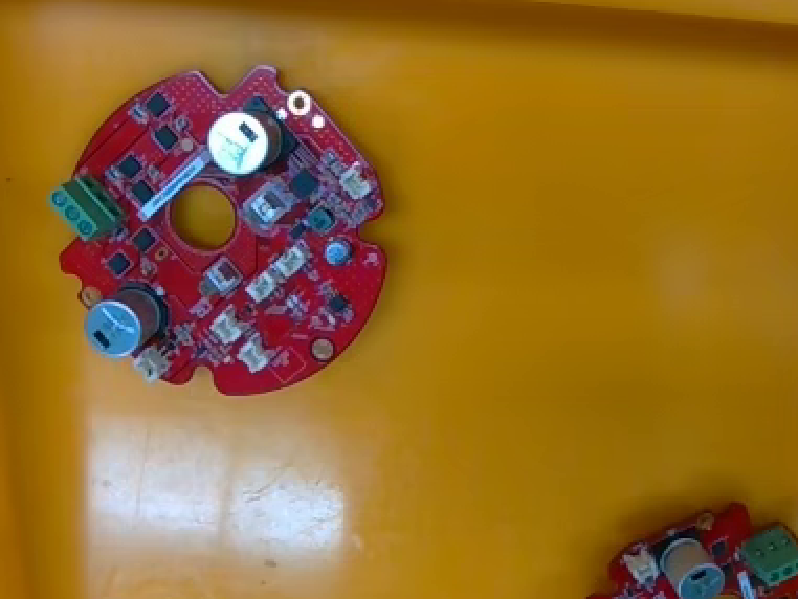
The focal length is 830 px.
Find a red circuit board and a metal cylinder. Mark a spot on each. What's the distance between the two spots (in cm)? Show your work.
Red circuit board: at (313, 317), depth ≈ 23.4 cm
Metal cylinder: at (690, 568), depth ≈ 26.1 cm
Gap in the image plane ≈ 14.1 cm
Depth gap = 26.1 − 23.4 = 2.7 cm
Distance = √(gap in the image plane² + depth gap²) = √(14.1² + 2.7²) = 14.4 cm
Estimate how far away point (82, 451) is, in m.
0.266
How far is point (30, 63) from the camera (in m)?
0.222
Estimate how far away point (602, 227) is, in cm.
24.2
